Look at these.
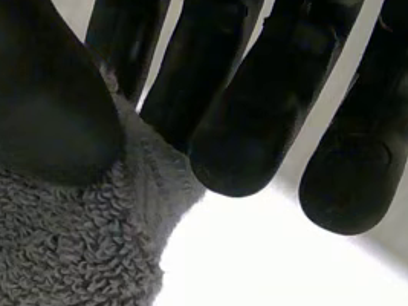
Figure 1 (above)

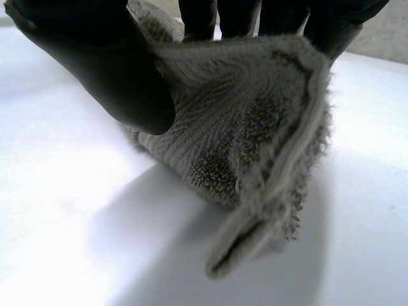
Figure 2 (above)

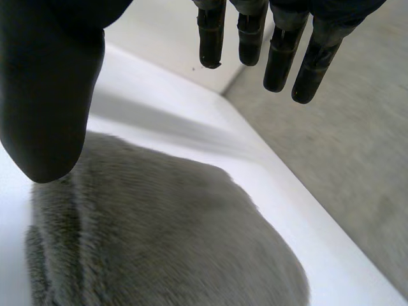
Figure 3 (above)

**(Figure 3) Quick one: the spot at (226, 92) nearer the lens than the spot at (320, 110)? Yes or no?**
no

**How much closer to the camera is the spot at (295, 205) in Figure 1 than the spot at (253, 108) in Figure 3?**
5.3 inches

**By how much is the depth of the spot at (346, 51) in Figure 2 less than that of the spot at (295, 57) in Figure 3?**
5.7 inches

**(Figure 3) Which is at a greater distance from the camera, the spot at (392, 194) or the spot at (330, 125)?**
the spot at (330, 125)

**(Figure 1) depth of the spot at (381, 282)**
24.6 inches

